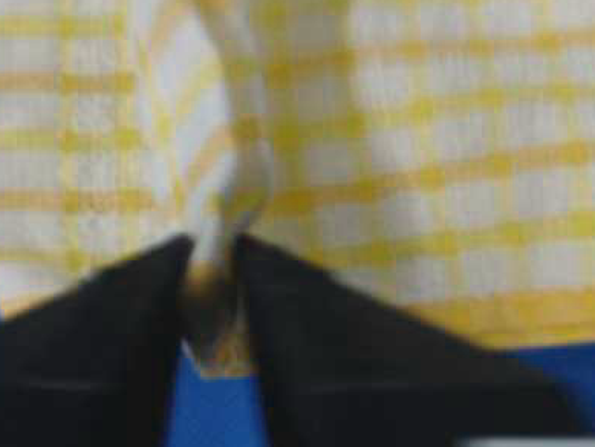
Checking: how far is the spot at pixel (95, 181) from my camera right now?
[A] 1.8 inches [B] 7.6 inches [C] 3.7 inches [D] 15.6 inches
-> B
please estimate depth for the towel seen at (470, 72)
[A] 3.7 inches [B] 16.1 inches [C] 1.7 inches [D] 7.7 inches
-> D
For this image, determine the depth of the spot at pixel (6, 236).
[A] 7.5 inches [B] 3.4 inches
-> A
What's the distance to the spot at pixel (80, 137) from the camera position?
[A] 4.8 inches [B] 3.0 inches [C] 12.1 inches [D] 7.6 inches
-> D
